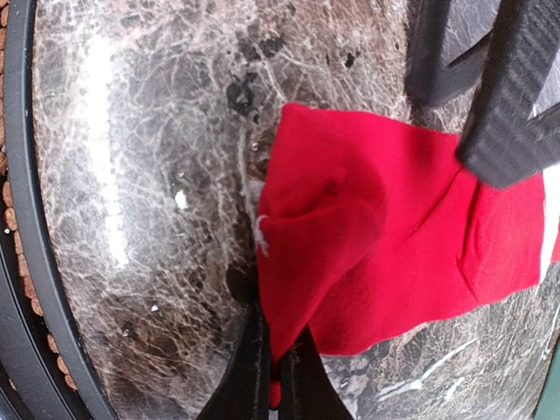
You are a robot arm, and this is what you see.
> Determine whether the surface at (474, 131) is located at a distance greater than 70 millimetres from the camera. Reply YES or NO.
NO
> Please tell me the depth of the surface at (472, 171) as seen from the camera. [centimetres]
about 5.4 centimetres
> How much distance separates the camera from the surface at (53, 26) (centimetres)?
about 6.0 centimetres
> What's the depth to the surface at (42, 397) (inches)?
about 2.9 inches
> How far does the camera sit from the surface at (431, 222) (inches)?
about 3.9 inches
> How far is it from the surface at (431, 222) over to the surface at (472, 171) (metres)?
about 0.049 metres
